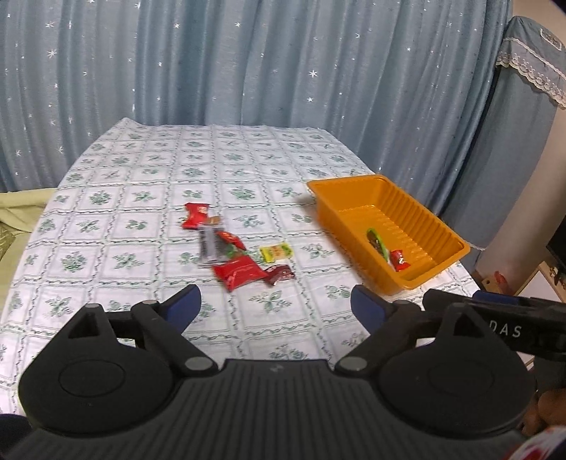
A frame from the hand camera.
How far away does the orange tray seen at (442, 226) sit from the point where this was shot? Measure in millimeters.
437 millimeters
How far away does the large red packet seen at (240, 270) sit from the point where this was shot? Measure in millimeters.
345 millimeters
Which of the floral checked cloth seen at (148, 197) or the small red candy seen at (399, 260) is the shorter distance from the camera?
the small red candy
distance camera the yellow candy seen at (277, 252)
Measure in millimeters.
408 millimeters
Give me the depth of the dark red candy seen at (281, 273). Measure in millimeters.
371 millimeters
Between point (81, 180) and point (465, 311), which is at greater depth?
point (81, 180)
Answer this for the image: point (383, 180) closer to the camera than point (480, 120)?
yes
